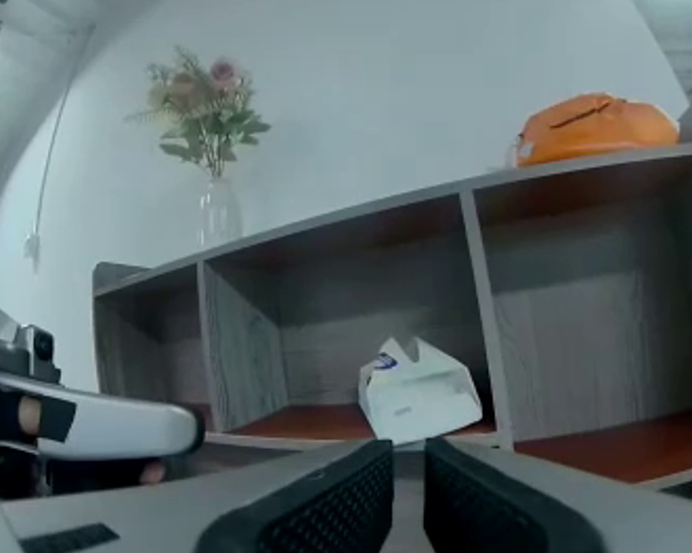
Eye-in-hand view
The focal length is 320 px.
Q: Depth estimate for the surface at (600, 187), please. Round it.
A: Looking through the camera, the surface at (600, 187) is about 24 cm away.
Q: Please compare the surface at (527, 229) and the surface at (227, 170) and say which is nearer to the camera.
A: In the comparison between the surface at (527, 229) and the surface at (227, 170), the closer to the camera is the surface at (527, 229).
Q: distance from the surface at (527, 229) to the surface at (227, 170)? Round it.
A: The surface at (527, 229) and the surface at (227, 170) are 52 cm apart.
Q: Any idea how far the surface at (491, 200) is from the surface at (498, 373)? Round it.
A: A straight line from the surface at (491, 200) to the surface at (498, 373) would be 16 cm long.
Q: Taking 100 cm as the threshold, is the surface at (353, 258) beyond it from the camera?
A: No.
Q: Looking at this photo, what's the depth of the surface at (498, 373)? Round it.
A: The surface at (498, 373) is at a depth of 23 cm.
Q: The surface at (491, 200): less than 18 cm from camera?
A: No.
